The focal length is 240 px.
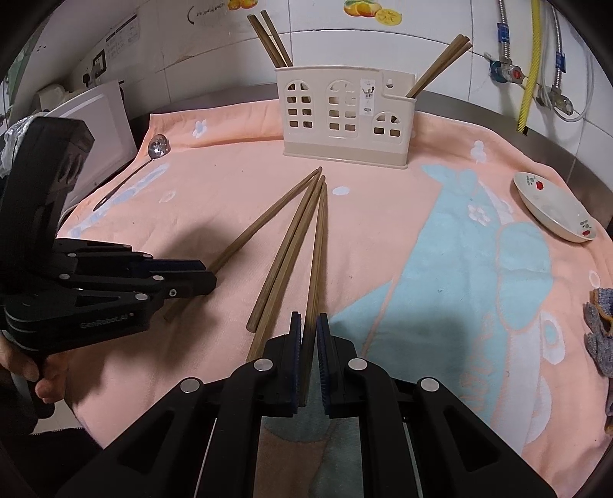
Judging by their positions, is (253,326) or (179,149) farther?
(179,149)

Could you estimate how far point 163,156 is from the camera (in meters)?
0.435

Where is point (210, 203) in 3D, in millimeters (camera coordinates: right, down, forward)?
(-111, -66, 255)

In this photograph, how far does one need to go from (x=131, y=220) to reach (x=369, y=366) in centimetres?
32.4

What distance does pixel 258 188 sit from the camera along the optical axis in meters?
0.271

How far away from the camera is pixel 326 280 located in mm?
171

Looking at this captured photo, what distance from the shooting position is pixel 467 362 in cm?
11.6

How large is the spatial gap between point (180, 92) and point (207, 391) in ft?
2.031

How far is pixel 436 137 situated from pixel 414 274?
1.014 ft

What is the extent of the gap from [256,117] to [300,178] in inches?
8.22

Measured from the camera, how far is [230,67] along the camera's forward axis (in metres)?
0.345

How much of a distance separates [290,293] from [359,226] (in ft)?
0.309

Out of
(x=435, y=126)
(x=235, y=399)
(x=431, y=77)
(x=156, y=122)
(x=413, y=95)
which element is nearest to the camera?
(x=235, y=399)

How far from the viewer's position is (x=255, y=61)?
33.1 centimetres

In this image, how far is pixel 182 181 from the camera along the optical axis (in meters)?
0.314

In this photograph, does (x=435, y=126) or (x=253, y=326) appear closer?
(x=253, y=326)

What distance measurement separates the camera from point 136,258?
142mm

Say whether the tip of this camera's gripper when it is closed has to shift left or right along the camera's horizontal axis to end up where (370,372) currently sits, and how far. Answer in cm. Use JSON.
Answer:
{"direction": "right", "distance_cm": 2.1}

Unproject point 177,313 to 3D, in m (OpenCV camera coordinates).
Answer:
(-0.095, 0.039, 0.154)

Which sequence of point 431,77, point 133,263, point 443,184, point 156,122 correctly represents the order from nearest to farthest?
point 133,263, point 431,77, point 443,184, point 156,122

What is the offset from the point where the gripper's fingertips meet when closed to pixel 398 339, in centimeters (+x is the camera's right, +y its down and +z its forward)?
(5.7, 1.3, 0.5)

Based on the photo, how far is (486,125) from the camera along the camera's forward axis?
275 millimetres

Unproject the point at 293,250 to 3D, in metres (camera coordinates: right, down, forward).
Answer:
(-0.010, -0.008, 0.190)

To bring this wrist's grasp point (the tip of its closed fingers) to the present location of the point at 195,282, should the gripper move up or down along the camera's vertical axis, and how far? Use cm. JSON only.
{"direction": "up", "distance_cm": 2.1}

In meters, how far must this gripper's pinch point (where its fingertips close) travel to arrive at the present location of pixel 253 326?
0.037

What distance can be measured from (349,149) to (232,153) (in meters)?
0.203

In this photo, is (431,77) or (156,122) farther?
(156,122)
